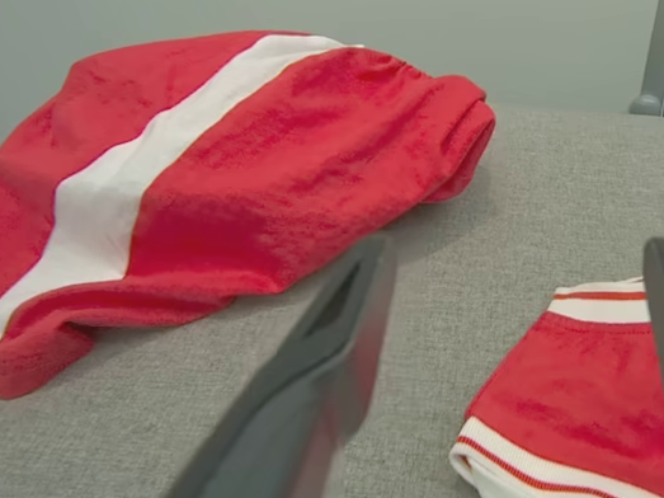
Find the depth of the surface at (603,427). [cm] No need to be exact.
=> 21 centimeters from the camera.
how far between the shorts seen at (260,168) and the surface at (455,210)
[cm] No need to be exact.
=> I get 11 centimeters.
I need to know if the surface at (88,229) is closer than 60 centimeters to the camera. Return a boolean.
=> True
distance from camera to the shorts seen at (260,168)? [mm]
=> The depth is 288 millimeters.
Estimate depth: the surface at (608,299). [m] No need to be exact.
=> It's 0.24 meters away.
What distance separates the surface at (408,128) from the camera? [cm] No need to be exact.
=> Its depth is about 30 centimeters.
